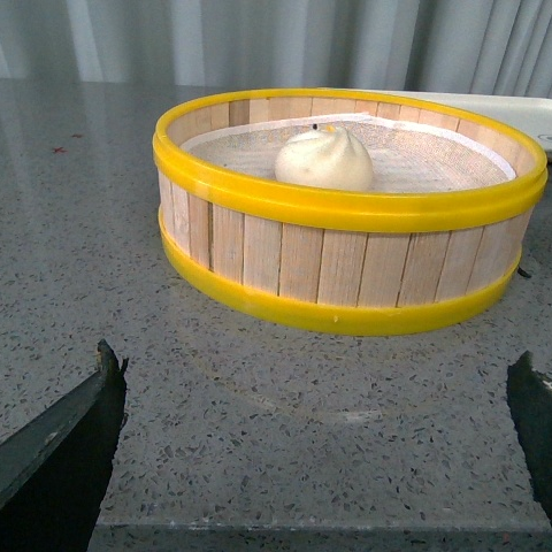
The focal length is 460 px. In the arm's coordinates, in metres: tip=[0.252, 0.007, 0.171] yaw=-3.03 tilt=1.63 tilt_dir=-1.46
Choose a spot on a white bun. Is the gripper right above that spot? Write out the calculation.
White bun: pixel (326, 159)
Going straight down, the gripper lands at: (297, 546)
Gap right in the picture ~ 0.021 m
Gap up in the picture ~ 0.172 m
Picture right, in the arm's axes = (cos(yaw), sin(yaw)) = (cos(-3.03), sin(-3.03)) = (-0.994, -0.111)
Picture up, in the arm's axes = (-sin(yaw), cos(yaw)) = (0.111, -0.994)
Move = gap right * picture right + gap up * picture up = 0.021 * (-0.994, -0.111) + 0.172 * (0.111, -0.994) = (-0.002, -0.173) m
Goal = tip + move = (0.252, 0.007) + (-0.002, -0.173) = (0.250, -0.166) m
Length of the move = sqrt((-0.002)**2 + (-0.173)**2) = 0.173 m
Lined up (within 0.02 m)? 0.173 >= 0.02, so no
